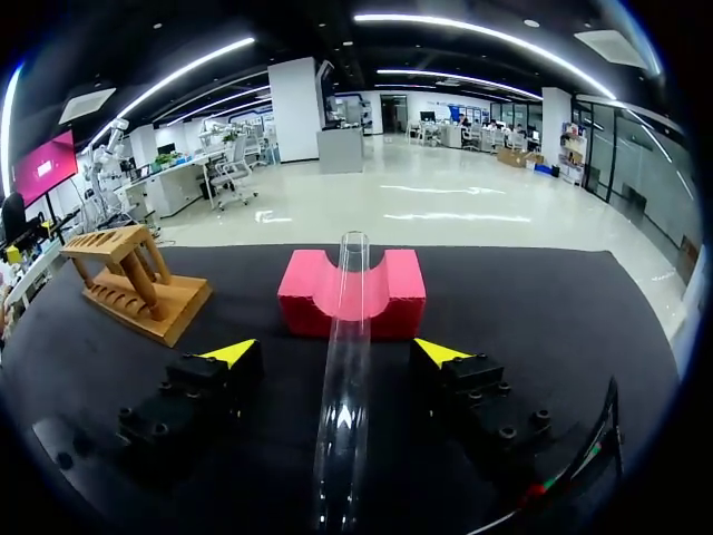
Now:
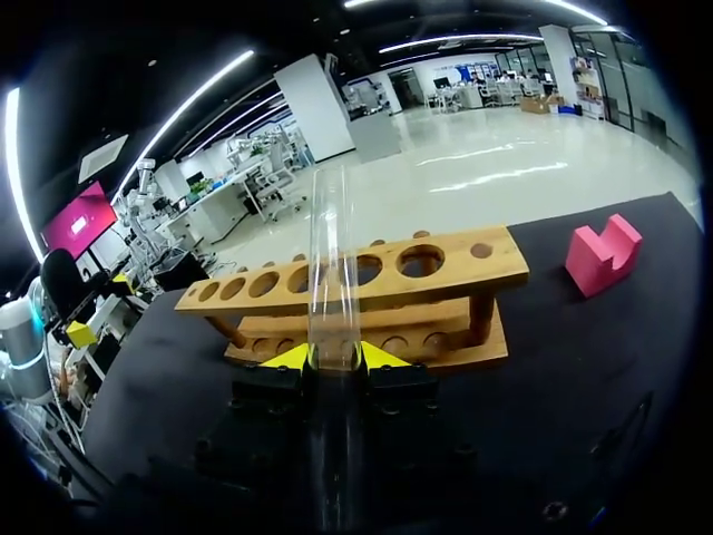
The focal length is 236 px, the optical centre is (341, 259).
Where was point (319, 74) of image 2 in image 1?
[310, 77]
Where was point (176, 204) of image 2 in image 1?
[139, 170]
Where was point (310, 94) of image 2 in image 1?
[295, 94]
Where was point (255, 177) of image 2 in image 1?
[216, 163]
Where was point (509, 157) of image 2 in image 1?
[465, 199]
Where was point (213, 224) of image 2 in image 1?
[166, 199]
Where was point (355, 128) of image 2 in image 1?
[324, 139]
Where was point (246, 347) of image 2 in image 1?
[91, 289]
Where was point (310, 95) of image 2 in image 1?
[295, 96]
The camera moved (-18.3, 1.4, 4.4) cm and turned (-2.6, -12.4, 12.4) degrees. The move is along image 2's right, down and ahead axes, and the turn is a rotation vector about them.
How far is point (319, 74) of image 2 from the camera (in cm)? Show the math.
In image 1: (310, 77)
Lens distortion: too large to triangulate
Estimated depth ≈ 354.1 cm
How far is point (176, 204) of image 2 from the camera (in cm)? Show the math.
In image 1: (139, 170)
Lens distortion: too large to triangulate
Estimated depth ≈ 331.2 cm
